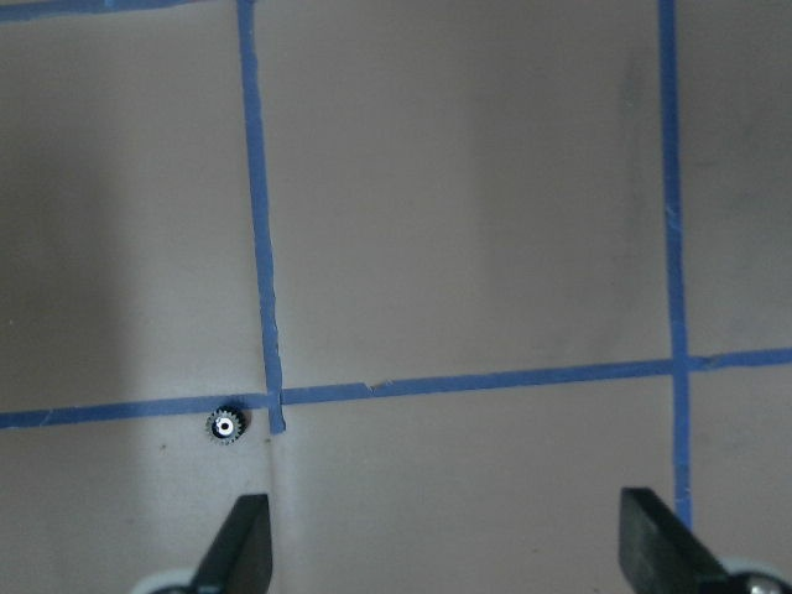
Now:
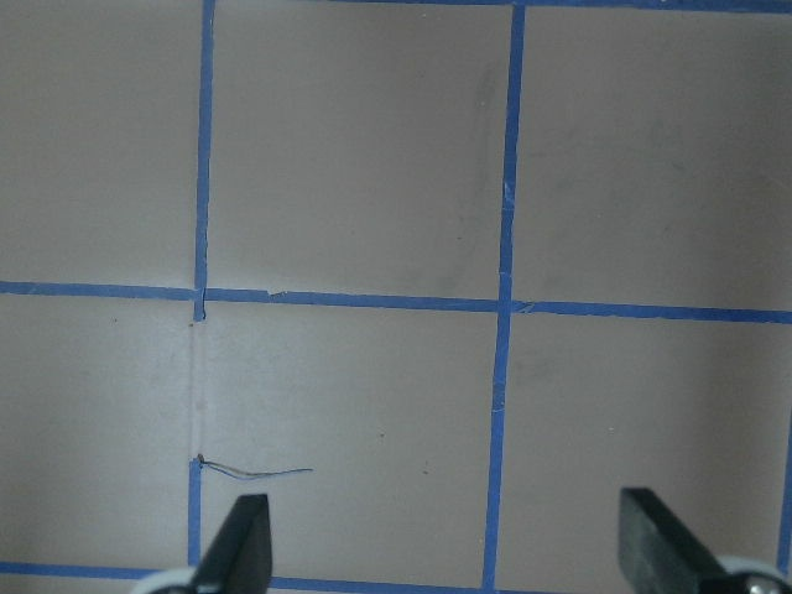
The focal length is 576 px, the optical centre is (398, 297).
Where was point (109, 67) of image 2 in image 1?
[114, 106]
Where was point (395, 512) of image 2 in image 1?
out of view
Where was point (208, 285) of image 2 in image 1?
[285, 385]
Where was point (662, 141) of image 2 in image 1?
out of view
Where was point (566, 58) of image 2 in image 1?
[730, 32]
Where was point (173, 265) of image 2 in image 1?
[235, 364]
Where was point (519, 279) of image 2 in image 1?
[696, 328]
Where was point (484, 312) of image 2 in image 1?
[654, 376]
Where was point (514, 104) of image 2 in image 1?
[669, 99]
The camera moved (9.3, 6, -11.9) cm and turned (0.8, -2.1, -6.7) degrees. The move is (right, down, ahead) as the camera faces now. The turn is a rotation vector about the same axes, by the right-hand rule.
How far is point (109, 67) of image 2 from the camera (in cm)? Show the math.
Same point in image 1: (114, 106)
Lens distortion: small
Without the rotation = (114, 106) rotated by (-0.8, 2.1, 6.7) degrees = (164, 88)
Disparity in x = 164 − 109 = 55 px
Pixels from centre = 164 − 398 = -234 px
Depth = (focal length × move right − pixels from centre × move ahead) ÷ disparity = (576 × 9.3 − (-234) × (-11.9)) ÷ 55 = (5356.8 − 2784.6) ÷ 55 = 2572.2 ÷ 55 = 46.8 cm
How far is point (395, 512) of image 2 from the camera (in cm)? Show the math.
Same point in image 1: out of view, so can't triangulate
Depth ≈ 47.6 cm
